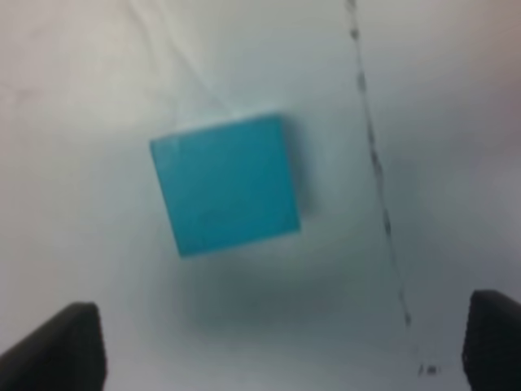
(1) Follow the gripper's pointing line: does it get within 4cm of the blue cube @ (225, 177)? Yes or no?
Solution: yes
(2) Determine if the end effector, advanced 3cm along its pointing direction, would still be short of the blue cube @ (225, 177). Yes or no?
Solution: yes
